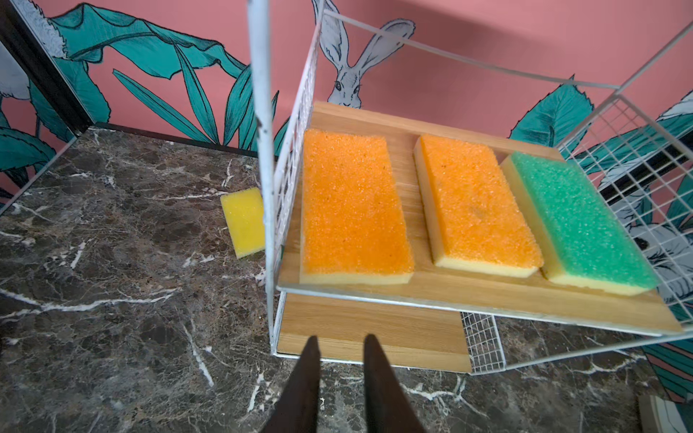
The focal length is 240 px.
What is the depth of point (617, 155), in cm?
52.8
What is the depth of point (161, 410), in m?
0.29
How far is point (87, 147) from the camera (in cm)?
46.1
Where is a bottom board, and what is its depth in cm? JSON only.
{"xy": [419, 336], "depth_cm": 37.8}
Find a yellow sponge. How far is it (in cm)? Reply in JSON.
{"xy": [242, 203], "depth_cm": 43.7}
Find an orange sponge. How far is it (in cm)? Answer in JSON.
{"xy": [354, 245], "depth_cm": 15.0}
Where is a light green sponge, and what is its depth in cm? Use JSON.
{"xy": [593, 256], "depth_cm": 17.1}
